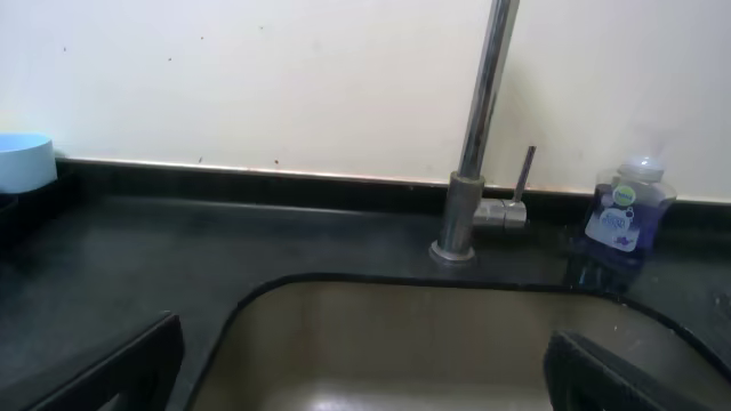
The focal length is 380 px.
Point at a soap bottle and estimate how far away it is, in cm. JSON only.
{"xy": [633, 195], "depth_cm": 42.2}
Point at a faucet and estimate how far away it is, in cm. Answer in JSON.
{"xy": [471, 210], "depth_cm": 39.8}
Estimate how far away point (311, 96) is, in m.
0.45
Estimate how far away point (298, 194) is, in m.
0.49
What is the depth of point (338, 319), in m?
0.40
